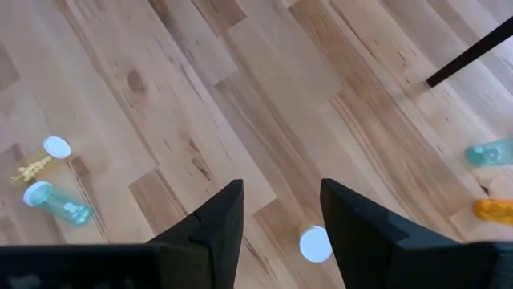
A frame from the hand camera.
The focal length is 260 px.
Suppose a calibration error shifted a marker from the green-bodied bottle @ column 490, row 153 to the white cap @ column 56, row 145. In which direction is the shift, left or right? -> left
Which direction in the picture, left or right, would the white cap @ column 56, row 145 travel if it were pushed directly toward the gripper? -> right
